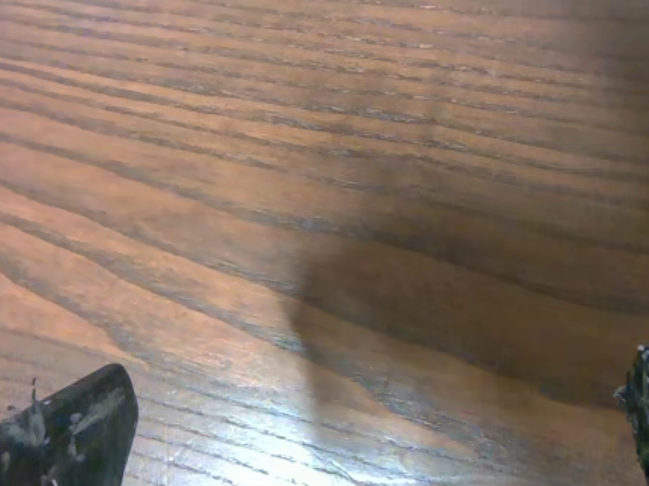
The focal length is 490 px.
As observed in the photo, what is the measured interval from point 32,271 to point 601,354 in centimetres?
18.3

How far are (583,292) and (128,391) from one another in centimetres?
11.5

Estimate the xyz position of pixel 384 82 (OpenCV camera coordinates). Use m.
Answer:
(0.020, -0.052, 0.155)

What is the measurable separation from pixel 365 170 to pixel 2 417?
14.3cm

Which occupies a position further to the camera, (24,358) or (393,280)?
(24,358)

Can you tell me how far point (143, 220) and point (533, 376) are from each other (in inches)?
5.16

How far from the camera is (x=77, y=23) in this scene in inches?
7.47

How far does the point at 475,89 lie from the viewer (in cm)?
14.7

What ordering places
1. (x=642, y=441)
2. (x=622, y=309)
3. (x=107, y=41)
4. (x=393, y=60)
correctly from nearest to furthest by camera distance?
(x=642, y=441), (x=622, y=309), (x=393, y=60), (x=107, y=41)

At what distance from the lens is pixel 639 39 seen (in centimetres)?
13.6

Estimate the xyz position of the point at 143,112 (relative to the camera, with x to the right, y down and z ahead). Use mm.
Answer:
(-63, -46, 176)

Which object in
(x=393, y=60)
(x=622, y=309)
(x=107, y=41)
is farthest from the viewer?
(x=107, y=41)

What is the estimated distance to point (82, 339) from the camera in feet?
0.547

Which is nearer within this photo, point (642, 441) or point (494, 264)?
point (642, 441)

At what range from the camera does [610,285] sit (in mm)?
128

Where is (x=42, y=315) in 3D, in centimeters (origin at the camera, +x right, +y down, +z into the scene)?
(-9.4, 2.4, 17.2)

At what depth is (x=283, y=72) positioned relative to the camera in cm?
16.4

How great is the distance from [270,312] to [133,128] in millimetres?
82

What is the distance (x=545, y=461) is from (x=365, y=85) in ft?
0.402

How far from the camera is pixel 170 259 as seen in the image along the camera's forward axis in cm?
16.3

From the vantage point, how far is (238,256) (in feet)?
0.517

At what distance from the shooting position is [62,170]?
18.0cm

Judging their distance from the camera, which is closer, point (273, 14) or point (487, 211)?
point (487, 211)
